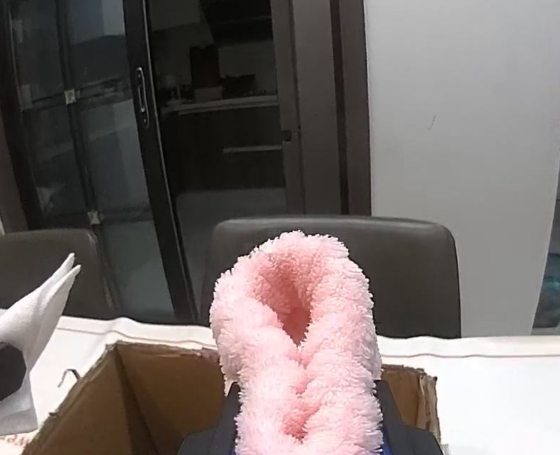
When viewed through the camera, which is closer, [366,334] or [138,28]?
[366,334]

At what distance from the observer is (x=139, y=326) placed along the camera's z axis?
59.3cm

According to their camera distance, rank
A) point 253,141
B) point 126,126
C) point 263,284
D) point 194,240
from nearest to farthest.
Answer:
1. point 263,284
2. point 126,126
3. point 194,240
4. point 253,141

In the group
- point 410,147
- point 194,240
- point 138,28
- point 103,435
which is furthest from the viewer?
point 194,240

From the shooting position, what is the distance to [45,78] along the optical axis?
1.504m

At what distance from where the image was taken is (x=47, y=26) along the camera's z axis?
141.2 centimetres

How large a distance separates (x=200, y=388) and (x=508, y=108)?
3.785 ft

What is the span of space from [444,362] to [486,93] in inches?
36.04

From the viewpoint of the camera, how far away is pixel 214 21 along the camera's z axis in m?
3.194

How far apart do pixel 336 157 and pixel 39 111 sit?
1.196m

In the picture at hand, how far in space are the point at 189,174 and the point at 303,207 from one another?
6.827 feet

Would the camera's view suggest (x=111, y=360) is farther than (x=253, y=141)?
No

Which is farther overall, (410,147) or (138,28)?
(138,28)

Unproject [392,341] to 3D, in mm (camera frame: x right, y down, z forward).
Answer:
(135, 136, 504)

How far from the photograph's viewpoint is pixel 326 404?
88 mm

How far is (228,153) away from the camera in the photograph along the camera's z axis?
11.023 ft

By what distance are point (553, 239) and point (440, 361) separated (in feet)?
7.853

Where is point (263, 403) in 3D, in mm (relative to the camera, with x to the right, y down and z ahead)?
(-4, 38, 90)

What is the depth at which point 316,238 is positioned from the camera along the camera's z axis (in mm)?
124

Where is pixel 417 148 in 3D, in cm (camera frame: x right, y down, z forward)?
(38.9, -23.1, 120.9)

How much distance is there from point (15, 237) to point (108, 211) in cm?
99.1

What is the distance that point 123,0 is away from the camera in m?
1.304

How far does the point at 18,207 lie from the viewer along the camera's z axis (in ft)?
5.617
